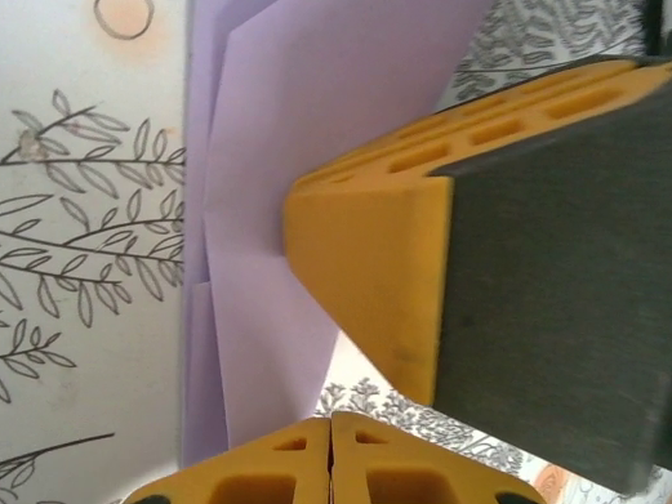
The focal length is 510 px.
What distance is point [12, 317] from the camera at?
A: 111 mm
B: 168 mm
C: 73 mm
C
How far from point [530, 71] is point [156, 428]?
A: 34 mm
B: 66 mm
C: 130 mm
C
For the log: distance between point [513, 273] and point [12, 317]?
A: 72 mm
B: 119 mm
A
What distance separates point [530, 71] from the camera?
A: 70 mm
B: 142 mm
B
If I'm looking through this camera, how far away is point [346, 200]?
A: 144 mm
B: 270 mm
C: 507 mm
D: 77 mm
D
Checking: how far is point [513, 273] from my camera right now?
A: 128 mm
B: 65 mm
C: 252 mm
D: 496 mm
B
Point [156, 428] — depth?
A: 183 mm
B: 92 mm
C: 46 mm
B
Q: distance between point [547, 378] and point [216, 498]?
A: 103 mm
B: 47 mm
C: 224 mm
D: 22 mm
B
